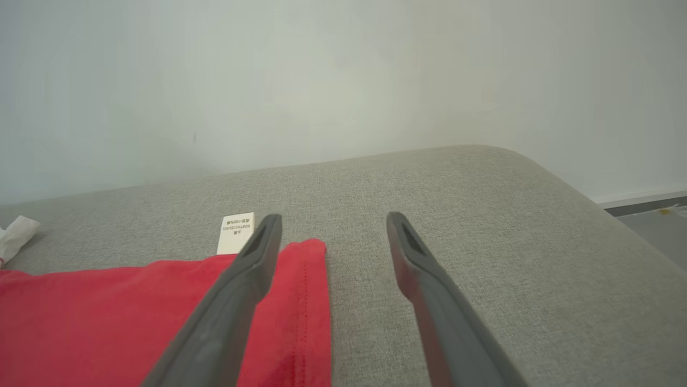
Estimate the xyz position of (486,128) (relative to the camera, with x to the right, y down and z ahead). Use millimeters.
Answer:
(259, -154, 477)

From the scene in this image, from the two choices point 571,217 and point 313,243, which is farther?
point 571,217

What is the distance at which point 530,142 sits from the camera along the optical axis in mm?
499

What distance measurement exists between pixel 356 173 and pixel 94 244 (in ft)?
0.816

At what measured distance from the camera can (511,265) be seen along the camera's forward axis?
180 mm

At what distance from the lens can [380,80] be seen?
41.9 cm

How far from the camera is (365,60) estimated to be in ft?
1.318

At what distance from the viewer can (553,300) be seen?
0.159 m

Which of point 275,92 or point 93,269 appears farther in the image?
point 275,92

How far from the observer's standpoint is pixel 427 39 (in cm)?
39.4

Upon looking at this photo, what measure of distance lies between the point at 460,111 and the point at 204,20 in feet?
1.361

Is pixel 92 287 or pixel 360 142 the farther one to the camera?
pixel 360 142

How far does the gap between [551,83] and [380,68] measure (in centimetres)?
30.2

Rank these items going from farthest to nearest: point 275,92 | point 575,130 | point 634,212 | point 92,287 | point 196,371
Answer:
point 634,212 > point 575,130 > point 275,92 > point 92,287 > point 196,371

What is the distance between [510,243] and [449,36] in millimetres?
353

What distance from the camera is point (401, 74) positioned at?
41.7cm

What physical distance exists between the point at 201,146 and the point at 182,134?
3.3cm

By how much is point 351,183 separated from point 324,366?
17.8 cm

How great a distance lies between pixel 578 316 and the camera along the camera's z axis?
0.494 ft

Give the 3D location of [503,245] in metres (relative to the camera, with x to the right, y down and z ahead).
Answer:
(0.119, 0.024, 0.195)

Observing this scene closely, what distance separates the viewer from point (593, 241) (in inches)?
7.85

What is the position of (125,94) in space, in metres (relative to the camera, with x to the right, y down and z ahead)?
(-0.334, -0.182, 0.394)

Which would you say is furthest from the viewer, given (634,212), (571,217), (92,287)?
(634,212)
